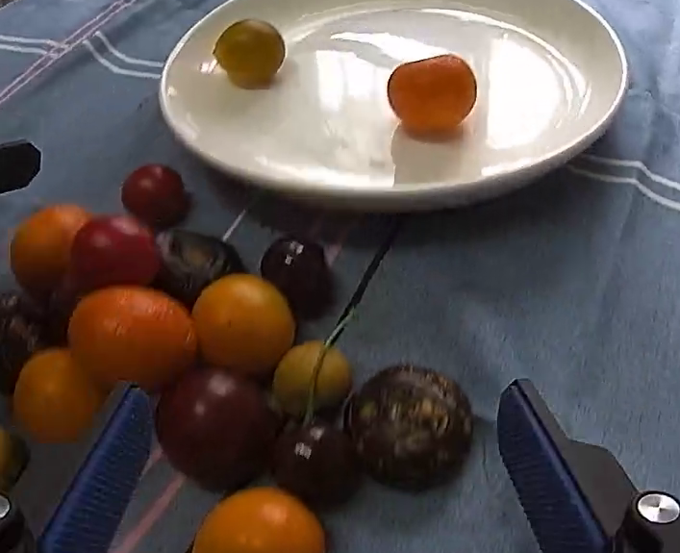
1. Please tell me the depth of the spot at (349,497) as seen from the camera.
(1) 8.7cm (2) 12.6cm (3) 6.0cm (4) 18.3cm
4
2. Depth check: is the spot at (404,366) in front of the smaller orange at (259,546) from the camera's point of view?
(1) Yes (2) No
2
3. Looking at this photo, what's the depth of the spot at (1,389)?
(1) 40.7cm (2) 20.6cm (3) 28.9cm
2
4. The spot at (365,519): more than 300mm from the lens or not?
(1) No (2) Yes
1
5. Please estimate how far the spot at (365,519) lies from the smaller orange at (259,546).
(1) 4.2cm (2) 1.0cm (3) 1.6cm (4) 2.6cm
1
